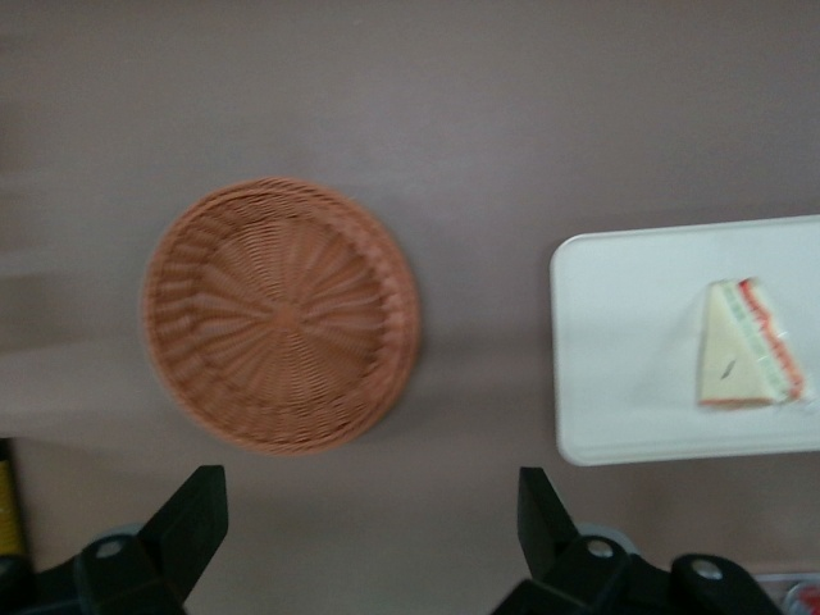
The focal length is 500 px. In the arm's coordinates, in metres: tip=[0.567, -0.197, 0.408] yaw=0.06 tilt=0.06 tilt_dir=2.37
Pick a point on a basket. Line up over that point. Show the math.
Basket: at (279, 300)
Spot straight below the gripper: (414, 324)
Offset right in the image ≈ -0.152 m
Offset up in the image ≈ 0.021 m
Image right, in the arm's axes = (cos(yaw), sin(yaw)) = (cos(0.06), sin(0.06)) = (0.998, 0.060)
Image up, in the arm's axes = (-sin(yaw), cos(yaw)) = (-0.060, 0.998)
Move = offset right × image right + offset up × image up = -0.152 × (0.998, 0.060) + 0.021 × (-0.060, 0.998) = (-0.153, 0.012) m
New position = tip + move = (0.567, -0.197) + (-0.153, 0.012) = (0.414, -0.185) m
Distance to move = √((-0.153)² + 0.012²) = 0.153 m
Already lined up (within 0.02 m)? 0.153 ≥ 0.02, so no
